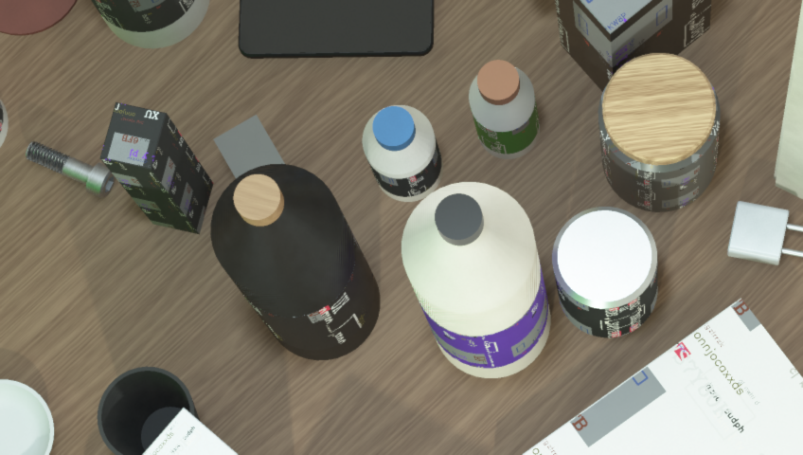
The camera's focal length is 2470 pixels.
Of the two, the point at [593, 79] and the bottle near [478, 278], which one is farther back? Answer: point at [593, 79]
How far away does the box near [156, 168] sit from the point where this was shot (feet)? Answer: 5.6
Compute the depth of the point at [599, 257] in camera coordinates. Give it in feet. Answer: 5.7
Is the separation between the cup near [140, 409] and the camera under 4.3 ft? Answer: No
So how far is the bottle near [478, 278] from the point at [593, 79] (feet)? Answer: 1.1
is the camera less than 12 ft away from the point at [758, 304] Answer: Yes
